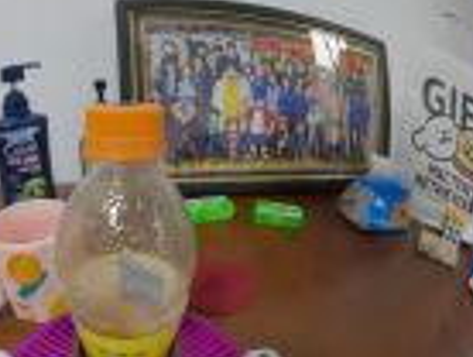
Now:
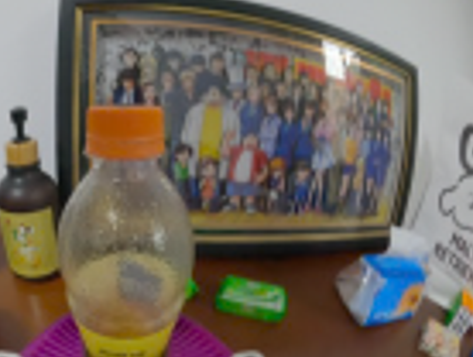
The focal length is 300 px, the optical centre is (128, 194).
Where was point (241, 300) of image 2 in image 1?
[270, 212]
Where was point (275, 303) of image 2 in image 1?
[296, 213]
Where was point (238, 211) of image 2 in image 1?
[256, 157]
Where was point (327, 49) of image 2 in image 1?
[312, 35]
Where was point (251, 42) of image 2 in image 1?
[254, 33]
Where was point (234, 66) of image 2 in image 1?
[243, 51]
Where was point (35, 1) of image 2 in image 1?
[88, 5]
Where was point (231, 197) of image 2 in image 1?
[250, 146]
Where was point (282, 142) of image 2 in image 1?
[283, 104]
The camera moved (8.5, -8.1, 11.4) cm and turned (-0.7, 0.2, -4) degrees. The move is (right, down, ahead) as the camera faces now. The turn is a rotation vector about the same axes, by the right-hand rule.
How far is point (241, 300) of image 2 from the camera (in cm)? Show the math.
Match in image 1: (270, 212)
Lens distortion: too large to triangulate
Depth: about 30.6 cm
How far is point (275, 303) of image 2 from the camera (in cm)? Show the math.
Match in image 1: (296, 213)
Lens distortion: too large to triangulate
Depth: about 29.5 cm
